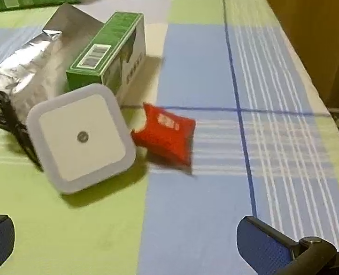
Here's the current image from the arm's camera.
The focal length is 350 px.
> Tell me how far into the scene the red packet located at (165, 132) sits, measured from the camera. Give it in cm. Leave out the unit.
26.5
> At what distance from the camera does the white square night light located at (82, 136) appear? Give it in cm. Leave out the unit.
23.6
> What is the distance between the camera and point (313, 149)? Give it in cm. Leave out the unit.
28.4
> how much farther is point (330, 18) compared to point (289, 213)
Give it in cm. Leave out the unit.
48.7
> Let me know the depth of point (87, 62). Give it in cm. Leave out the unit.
27.4
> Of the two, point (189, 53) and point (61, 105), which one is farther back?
point (189, 53)
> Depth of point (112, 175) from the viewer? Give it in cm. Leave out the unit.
24.1
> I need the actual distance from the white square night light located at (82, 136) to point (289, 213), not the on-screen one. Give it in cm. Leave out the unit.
15.7
